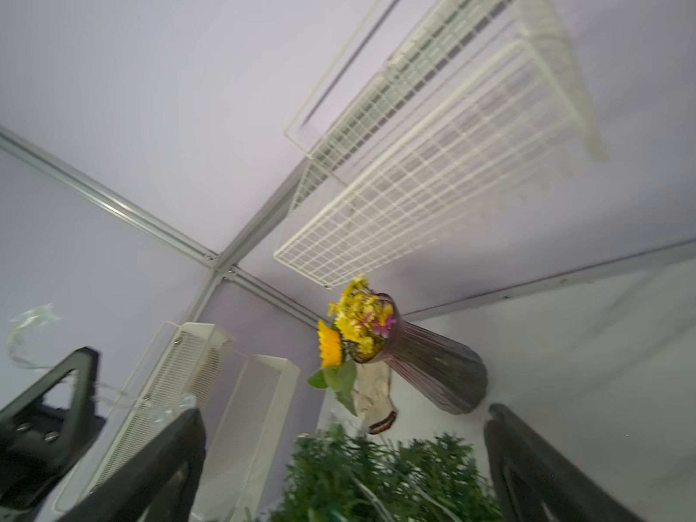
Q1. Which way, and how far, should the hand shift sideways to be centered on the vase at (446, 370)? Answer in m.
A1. Right: 0.153 metres

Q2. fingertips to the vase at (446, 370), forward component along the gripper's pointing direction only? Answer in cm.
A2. 25.5 centimetres

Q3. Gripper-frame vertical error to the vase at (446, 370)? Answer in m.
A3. Down: 0.250 metres

